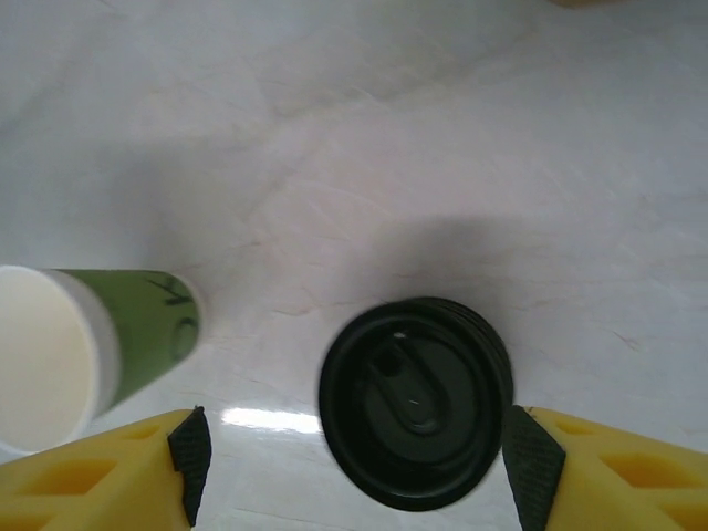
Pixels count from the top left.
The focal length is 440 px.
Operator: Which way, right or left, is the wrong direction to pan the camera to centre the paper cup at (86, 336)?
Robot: Right.
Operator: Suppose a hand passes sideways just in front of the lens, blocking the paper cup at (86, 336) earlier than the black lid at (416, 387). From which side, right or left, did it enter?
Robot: Left.
